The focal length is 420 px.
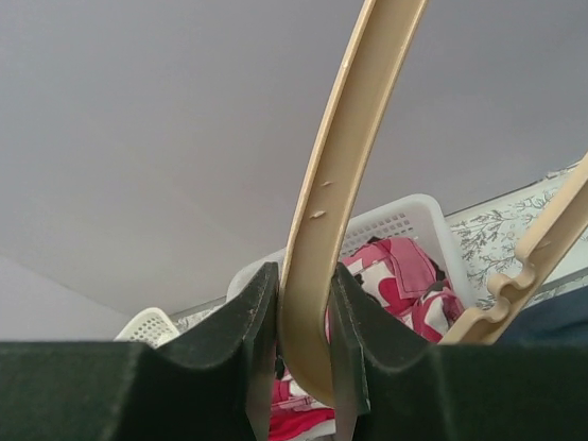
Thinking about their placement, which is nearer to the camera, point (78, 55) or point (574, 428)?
point (574, 428)

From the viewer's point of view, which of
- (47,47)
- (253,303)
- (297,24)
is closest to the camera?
(253,303)

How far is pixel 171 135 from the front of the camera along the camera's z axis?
1.844 ft

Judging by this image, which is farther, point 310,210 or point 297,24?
point 297,24

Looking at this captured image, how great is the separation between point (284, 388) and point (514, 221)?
0.376 meters

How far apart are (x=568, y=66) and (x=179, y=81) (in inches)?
17.88

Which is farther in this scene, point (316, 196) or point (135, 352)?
point (316, 196)

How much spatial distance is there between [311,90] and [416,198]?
0.630 ft

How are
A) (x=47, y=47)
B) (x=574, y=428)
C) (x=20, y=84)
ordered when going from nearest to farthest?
(x=574, y=428)
(x=47, y=47)
(x=20, y=84)

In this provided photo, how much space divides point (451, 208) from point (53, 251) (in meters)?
0.696

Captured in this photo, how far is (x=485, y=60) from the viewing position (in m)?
0.462

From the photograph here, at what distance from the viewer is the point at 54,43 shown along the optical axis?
0.471 m

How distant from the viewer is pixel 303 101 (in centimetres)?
51.4

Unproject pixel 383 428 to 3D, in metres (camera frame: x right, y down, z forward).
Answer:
(0.011, 0.026, 0.052)

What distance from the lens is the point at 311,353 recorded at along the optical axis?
130 millimetres

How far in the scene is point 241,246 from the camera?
2.408 feet

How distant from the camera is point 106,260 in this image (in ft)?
2.564

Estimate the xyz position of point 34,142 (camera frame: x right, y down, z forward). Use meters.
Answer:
(-0.357, -0.107, 0.580)

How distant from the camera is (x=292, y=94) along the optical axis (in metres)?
0.506

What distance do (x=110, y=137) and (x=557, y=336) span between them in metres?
0.595

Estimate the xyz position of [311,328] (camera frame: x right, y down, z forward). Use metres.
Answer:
(0.005, 0.033, 0.128)

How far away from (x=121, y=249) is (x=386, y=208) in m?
0.480

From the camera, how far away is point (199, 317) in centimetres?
84.0
